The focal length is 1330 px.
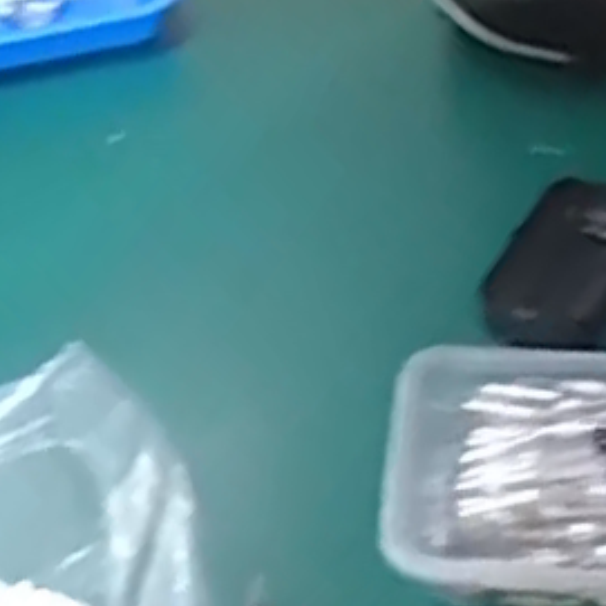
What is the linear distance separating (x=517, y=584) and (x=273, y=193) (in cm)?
38.2

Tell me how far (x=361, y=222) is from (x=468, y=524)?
1.061 ft

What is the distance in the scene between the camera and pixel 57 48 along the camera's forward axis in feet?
2.877

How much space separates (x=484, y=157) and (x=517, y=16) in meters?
0.095

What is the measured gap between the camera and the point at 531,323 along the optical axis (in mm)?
564

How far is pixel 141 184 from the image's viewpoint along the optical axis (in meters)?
0.786

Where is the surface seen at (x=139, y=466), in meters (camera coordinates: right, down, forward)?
(-0.059, 0.059, 0.476)

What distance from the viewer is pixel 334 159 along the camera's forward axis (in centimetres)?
76.5

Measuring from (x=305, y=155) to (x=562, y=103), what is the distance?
5.72 inches

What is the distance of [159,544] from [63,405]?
0.060 meters

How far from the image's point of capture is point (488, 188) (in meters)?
0.749

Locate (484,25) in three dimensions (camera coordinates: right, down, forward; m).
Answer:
(0.103, -0.158, 0.781)

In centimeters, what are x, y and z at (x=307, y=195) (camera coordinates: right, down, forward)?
(0.2, -6.1, 77.5)

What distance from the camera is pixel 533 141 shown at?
73.6cm

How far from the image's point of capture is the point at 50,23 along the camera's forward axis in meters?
0.897

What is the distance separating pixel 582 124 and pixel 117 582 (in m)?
0.401

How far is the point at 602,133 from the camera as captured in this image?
725 millimetres

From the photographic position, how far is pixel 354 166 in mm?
764
